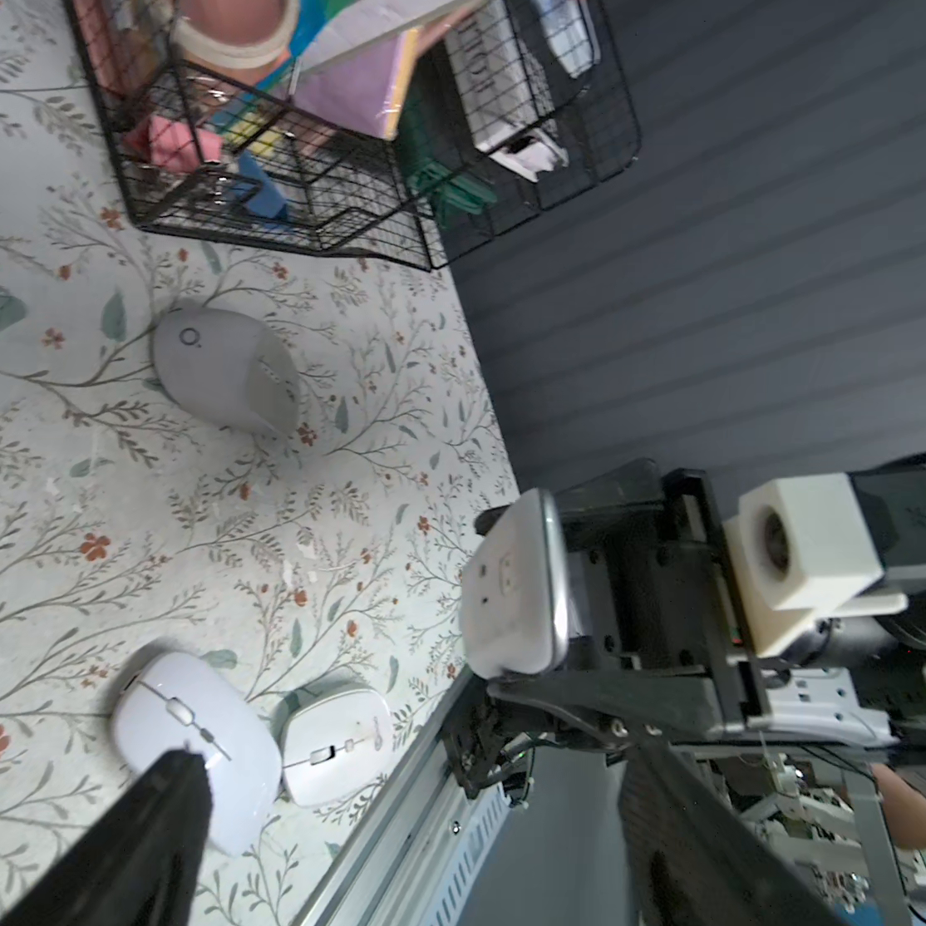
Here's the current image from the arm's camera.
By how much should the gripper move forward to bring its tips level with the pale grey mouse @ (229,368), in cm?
26.1 centimetres
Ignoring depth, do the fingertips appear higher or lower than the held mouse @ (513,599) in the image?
lower
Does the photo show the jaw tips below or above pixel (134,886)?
above
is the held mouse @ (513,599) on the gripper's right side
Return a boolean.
true
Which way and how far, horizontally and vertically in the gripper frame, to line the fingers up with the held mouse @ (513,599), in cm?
3.7 centimetres right, then 4.4 centimetres down
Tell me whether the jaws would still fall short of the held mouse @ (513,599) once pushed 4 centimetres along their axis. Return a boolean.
true
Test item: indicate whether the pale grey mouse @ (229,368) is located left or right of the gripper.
left
